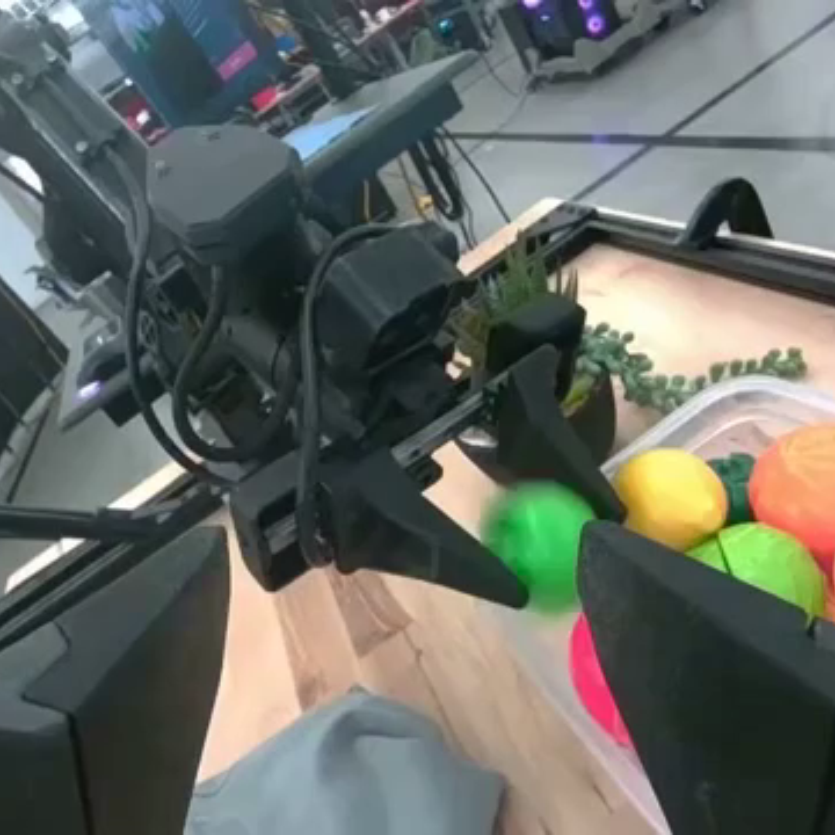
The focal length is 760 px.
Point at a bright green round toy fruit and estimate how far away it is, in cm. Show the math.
Location: (534, 520)
Opposite edges: (526, 586), (545, 484)
Size in pixels = √((545 - 526)² + (586 - 484)²) = 104 px
Actual size ≈ 3.9 cm
Distance = focal length · actual size / size in pixels = 760 · 3.9 / 104 = 28.5 cm
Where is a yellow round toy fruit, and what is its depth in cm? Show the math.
Location: (669, 485)
Opposite edges: (648, 451), (694, 544)
Size in pixels = √((694 - 648)² + (544 - 451)²) = 104 px
Actual size ≈ 4.2 cm
Distance = focal length · actual size / size in pixels = 760 · 4.2 / 104 = 30.7 cm
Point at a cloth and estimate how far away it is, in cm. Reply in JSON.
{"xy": [360, 773], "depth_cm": 32.1}
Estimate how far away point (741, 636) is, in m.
0.070
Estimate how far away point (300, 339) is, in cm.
28.9
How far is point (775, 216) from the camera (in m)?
2.254
